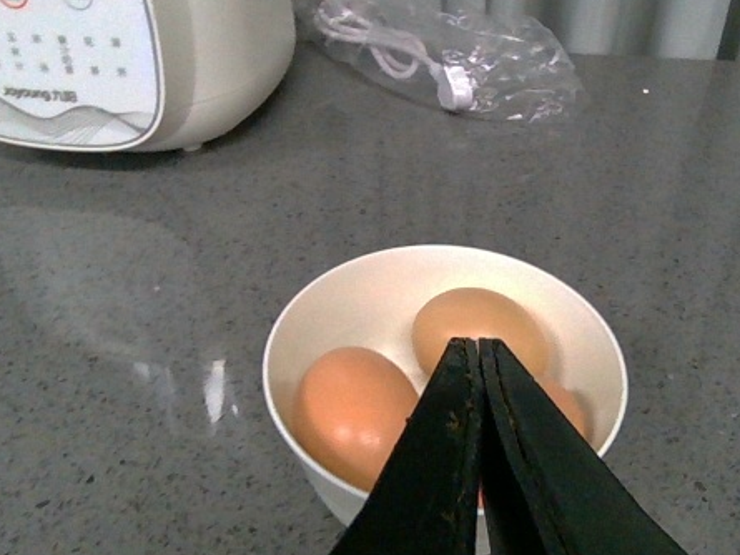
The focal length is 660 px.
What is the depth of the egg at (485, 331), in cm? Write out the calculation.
Actual size ≈ 4.7 cm
Endpoints: (413, 331), (541, 331)
Apparent size = 541 − 413 = 128 px
Depth = focal length × actual size / apparent size = 660 × 4.7 / 128 = 24.2 cm
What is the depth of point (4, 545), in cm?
20.6
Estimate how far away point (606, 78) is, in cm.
56.5
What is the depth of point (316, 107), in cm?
50.0
